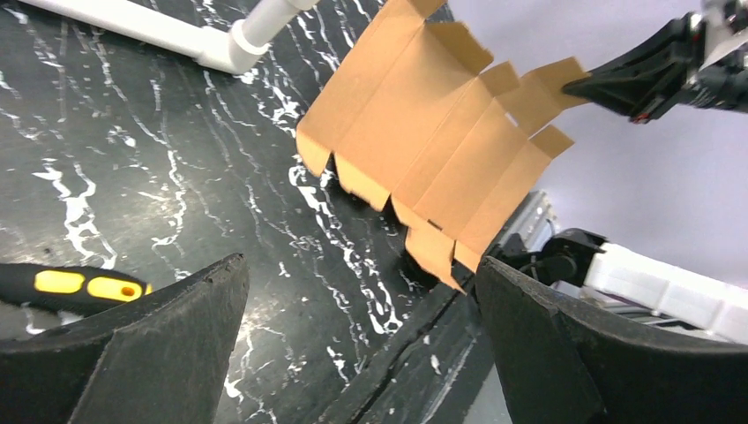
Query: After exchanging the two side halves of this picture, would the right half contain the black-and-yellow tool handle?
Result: yes
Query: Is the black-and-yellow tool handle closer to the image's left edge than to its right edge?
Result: yes
